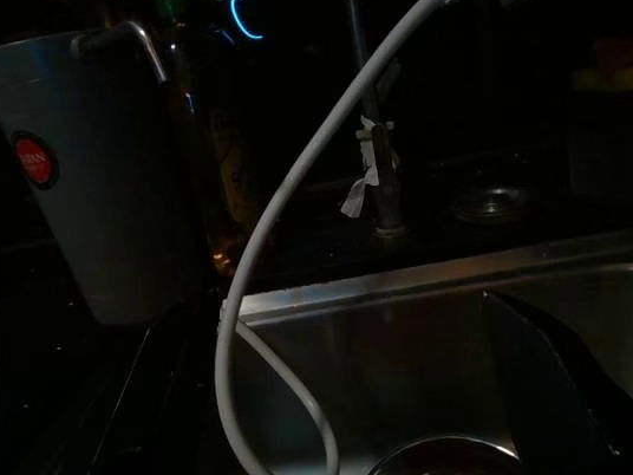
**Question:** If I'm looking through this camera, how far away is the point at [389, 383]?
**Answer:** 43.1 cm, roughly.

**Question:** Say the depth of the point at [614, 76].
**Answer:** Around 40.0 cm.

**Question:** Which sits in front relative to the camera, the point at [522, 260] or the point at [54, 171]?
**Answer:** The point at [54, 171] is closer to the camera.

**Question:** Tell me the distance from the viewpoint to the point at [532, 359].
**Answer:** Maybe 8.6 cm.

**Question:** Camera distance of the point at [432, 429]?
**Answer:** It's about 44.3 cm away.

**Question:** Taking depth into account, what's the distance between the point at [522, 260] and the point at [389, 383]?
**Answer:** About 16.1 cm, straight-line.

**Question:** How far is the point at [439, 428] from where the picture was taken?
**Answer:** The point at [439, 428] sits about 44.2 cm away.

